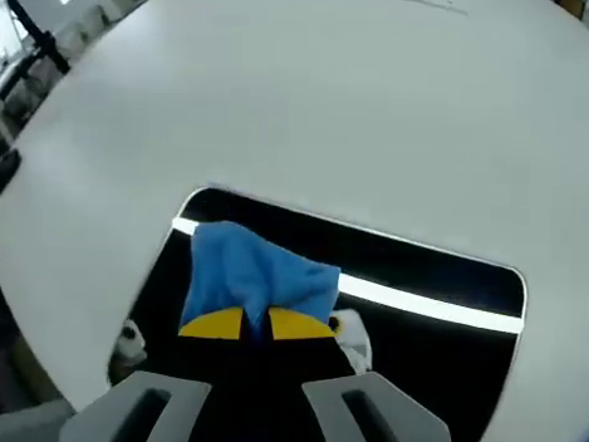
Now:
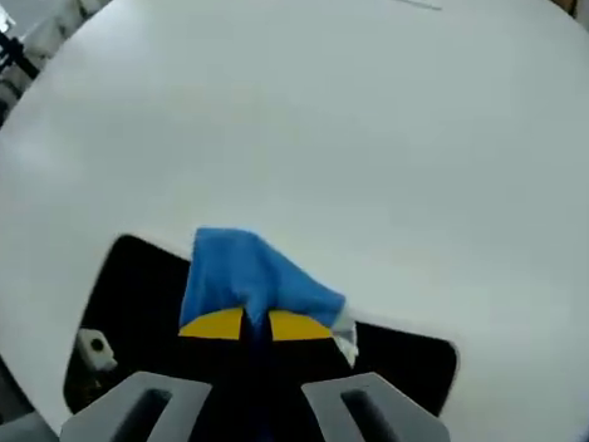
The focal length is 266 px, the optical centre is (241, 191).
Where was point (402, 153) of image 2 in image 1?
[451, 118]
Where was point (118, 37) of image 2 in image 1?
[166, 28]
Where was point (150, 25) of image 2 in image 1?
[199, 18]
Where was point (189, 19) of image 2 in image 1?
[240, 13]
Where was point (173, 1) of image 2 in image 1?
out of view
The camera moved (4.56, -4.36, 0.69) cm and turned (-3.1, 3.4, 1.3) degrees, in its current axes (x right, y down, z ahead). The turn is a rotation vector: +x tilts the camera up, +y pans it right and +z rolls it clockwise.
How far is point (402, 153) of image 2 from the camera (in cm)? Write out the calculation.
In image 1: (451, 118)
Lens distortion: too large to triangulate
Depth by eye ≈ 15.2 cm
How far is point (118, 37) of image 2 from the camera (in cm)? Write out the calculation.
In image 1: (166, 28)
Lens distortion: too large to triangulate
Depth by eye ≈ 35.9 cm
